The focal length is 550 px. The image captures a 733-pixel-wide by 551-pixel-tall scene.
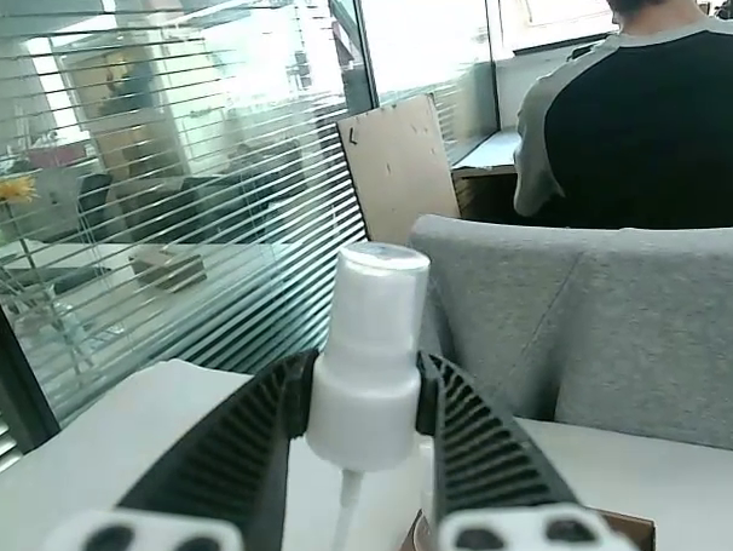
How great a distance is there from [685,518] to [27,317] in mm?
799

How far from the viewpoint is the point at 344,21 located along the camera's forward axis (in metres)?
1.470

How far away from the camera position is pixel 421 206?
1418 mm

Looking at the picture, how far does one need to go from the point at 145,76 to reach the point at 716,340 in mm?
916

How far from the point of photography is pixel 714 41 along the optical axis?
71.6 cm

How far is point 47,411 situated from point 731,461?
76.5 centimetres

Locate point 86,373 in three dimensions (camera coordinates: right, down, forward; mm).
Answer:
(-421, 147, 825)

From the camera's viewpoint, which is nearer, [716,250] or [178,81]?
[716,250]

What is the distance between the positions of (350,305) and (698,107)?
78.6 centimetres

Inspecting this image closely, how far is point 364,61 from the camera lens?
1544mm

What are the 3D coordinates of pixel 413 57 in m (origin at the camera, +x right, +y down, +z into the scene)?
(0.151, -0.708, 1.787)

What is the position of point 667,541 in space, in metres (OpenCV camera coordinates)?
(0.218, 0.193, 0.402)

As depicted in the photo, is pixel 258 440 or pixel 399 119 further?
pixel 399 119

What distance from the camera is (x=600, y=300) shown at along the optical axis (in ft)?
1.578

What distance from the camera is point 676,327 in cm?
46.0

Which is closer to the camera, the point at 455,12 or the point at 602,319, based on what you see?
the point at 602,319

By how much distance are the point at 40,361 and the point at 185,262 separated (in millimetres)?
295

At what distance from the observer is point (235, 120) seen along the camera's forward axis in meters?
1.117

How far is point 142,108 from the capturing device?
0.933 meters

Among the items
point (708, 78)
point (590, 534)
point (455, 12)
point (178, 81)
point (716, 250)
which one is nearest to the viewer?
point (590, 534)

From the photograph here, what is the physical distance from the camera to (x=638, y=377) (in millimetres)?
493

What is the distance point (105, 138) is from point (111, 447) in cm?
48.8

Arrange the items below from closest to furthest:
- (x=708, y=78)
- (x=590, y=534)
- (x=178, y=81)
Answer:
(x=590, y=534) → (x=708, y=78) → (x=178, y=81)
